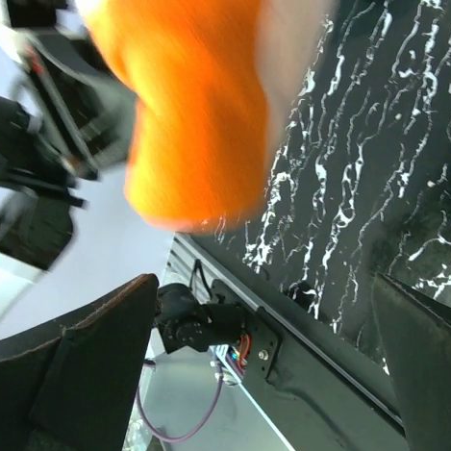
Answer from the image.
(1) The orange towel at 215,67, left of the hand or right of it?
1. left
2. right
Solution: 1. left
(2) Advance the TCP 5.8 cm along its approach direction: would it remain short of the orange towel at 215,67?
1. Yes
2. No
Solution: 1. Yes
